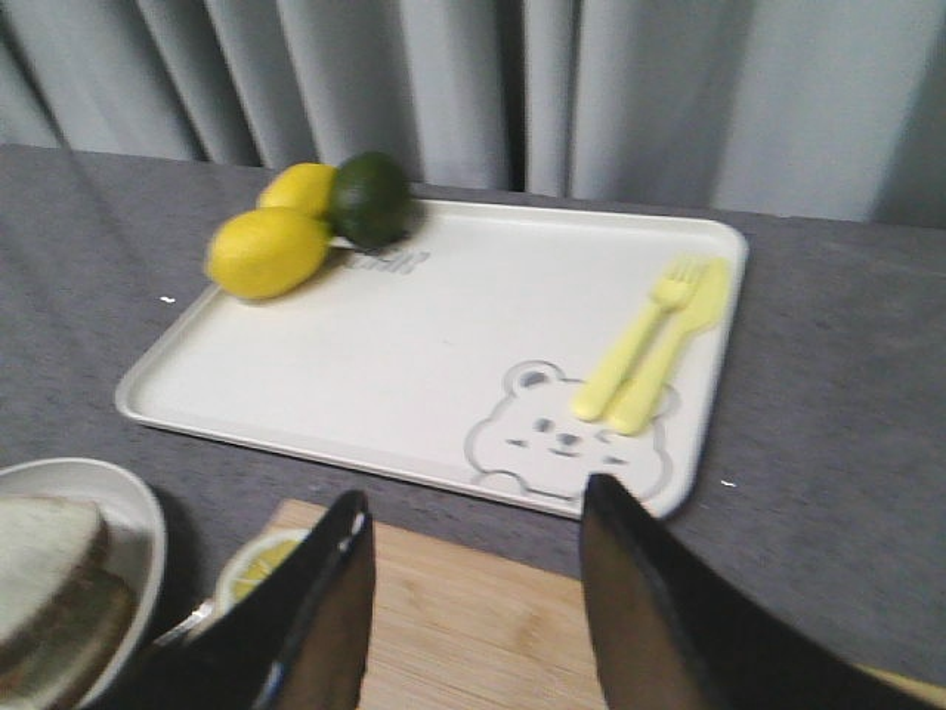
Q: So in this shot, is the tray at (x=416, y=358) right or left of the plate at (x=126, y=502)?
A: right
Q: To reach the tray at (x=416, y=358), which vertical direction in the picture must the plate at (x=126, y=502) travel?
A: up
